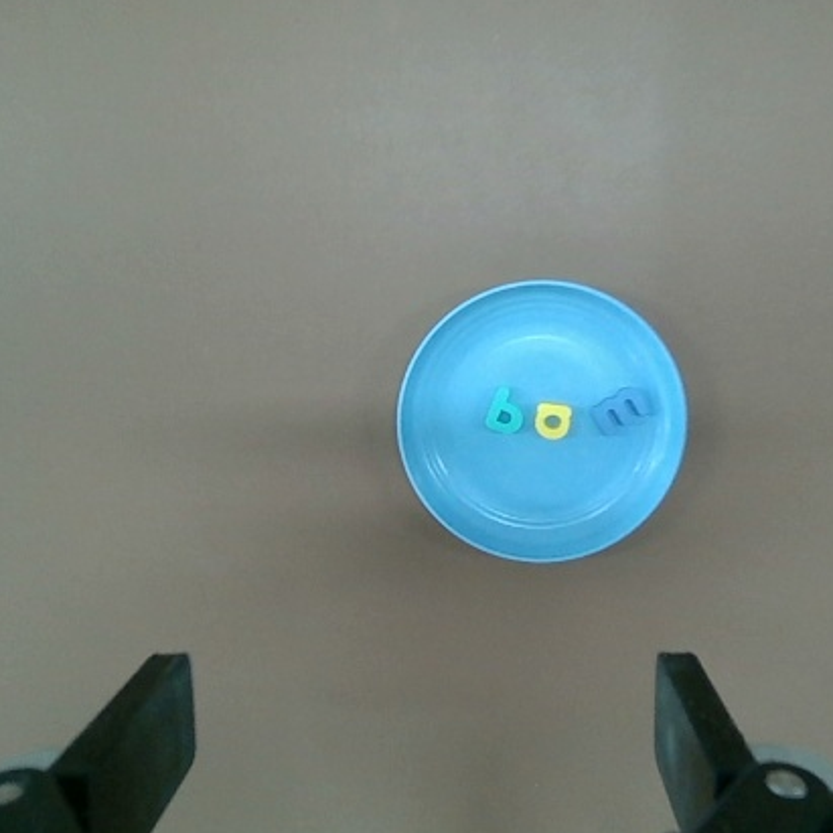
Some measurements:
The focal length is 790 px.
estimated width of the blue plate at [544, 396] ... 0.196 m
the blue plate at [544, 396] distance from lens ... 0.552 m
